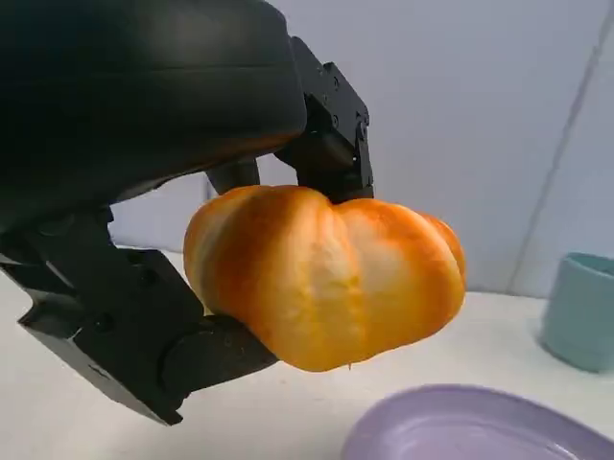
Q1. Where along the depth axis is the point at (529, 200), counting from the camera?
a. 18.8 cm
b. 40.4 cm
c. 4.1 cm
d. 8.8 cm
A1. b

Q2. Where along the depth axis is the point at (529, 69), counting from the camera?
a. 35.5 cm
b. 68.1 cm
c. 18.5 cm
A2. a

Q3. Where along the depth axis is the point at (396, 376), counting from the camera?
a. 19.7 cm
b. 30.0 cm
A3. b

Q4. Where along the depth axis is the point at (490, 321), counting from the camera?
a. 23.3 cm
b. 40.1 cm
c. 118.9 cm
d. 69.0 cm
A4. b

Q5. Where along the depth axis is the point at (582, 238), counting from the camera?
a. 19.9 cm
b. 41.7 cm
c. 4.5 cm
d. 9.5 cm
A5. b

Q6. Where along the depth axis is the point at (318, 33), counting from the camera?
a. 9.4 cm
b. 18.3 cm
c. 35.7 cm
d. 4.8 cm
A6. c

